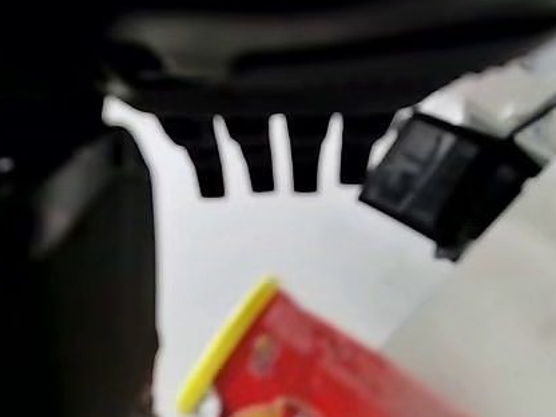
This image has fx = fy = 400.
Measure the straight-line distance from pixel (159,71) to pixel (239,102). Use mm. Reply in plain English. Answer: The direct distance between pixel (159,71) and pixel (239,102) works out to 16 mm.
Estimate the distance between the camera and pixel (153,209). Use mm. Reply in plain English. Answer: Looking through the camera, pixel (153,209) is about 102 mm away.
Quick sanity check: pixel (222,28) more than 30 mm out from the camera? Answer: yes
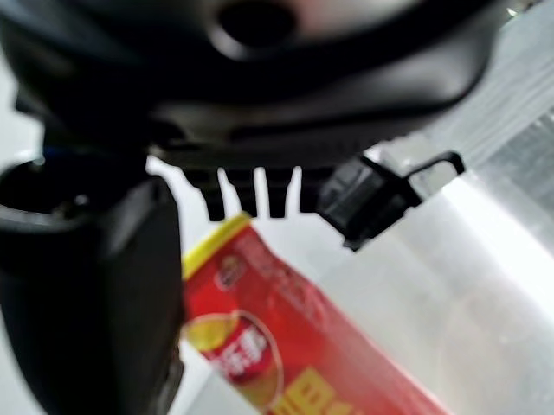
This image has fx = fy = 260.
Measure the straight-line distance from pixel (106,15) to pixel (523,330). Use mm. Reply in plain English. Answer: The direct distance between pixel (106,15) and pixel (523,330) works out to 320 mm.
Estimate the distance between the camera and pixel (202,265). Use mm. Reply in plain English. Answer: Looking through the camera, pixel (202,265) is about 142 mm away.
Quick sanity check: pixel (106,15) more than 30 mm out from the camera? Answer: yes
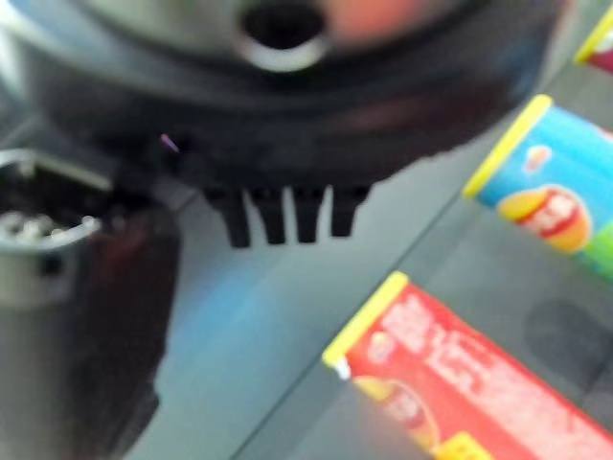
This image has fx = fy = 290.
Measure the straight-line distance from pixel (334,140) to pixel (219,60). Use mm. Reply in plain English. Answer: The direct distance between pixel (334,140) and pixel (219,60) works out to 25 mm.
Estimate the distance between the camera and pixel (146,257). Use mm. Reply in plain English. Answer: Looking through the camera, pixel (146,257) is about 80 mm away.
Quick sanity check: pixel (89,356) more than 200 mm out from the camera? Answer: no
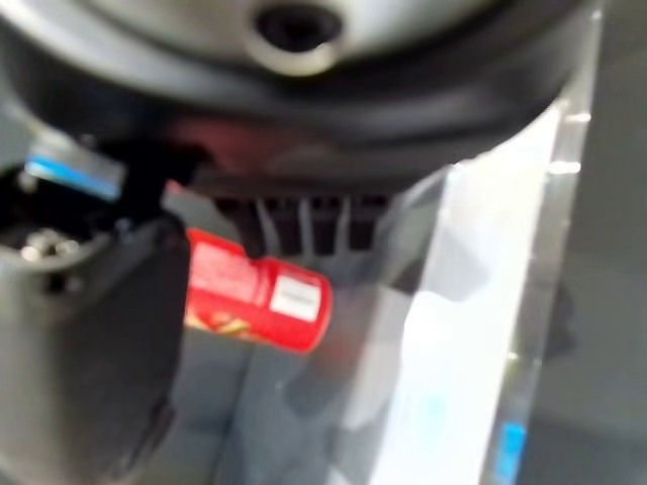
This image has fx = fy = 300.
Measure the straight-line distance from pixel (75,299) to pixel (79,400). Use mm. Reply in plain English. Answer: The direct distance between pixel (75,299) and pixel (79,400) works out to 31 mm.
Estimate the distance between the camera and pixel (75,299). Use mm. Reply in plain English. Answer: Looking through the camera, pixel (75,299) is about 66 mm away.
Quick sanity check: pixel (105,417) more than 60 mm out from the camera? Answer: yes
